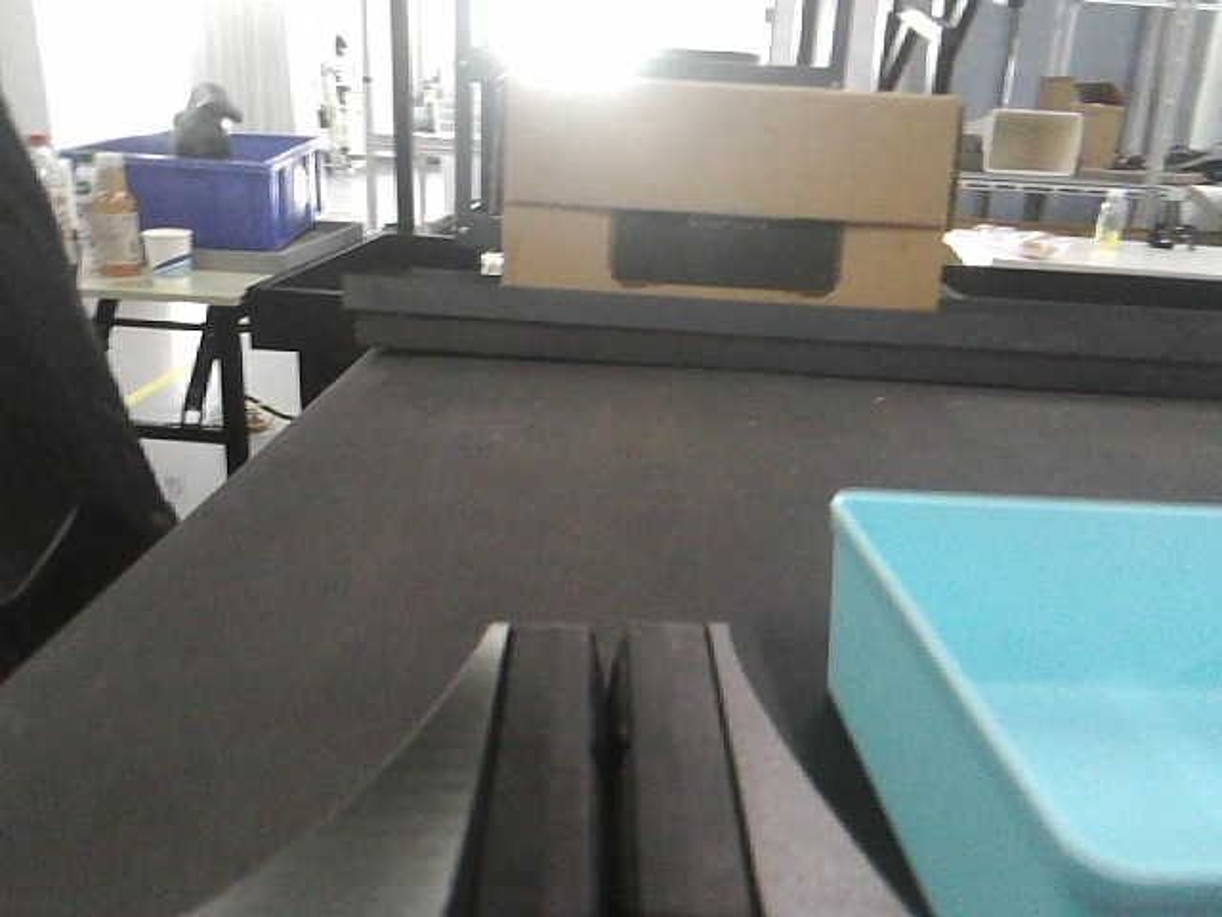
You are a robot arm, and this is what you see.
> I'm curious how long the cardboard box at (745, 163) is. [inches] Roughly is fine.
18in
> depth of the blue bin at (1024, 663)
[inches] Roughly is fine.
19in
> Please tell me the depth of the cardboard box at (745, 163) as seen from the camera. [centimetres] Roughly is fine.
96cm
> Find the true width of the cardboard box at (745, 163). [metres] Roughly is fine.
0.21m
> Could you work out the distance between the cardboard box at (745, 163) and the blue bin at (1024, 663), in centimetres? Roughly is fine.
61cm
